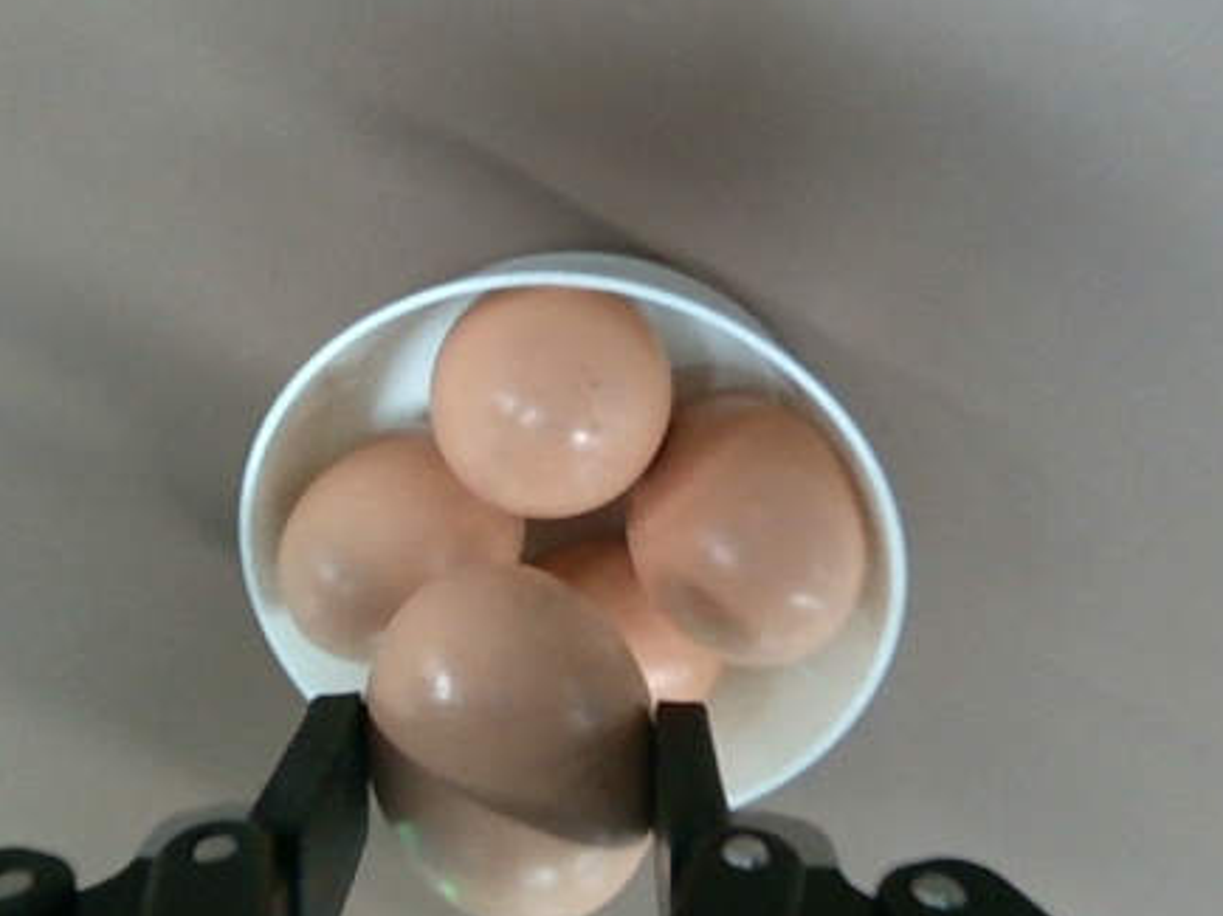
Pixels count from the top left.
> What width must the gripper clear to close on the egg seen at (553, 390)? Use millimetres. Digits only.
40
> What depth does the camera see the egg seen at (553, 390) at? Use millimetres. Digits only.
172
